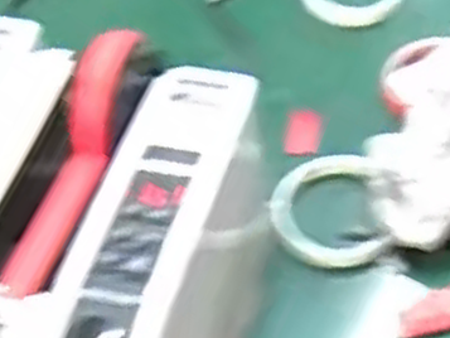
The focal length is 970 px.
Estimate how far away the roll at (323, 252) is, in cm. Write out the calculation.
Edges: (277, 237), (391, 237)
Actual span ≈ 7.7 cm
Apparent span = 391 - 277 = 114 px
Depth = focal length * actual span / apparent span = 970 * 7.7 / 114 = 65.5 cm
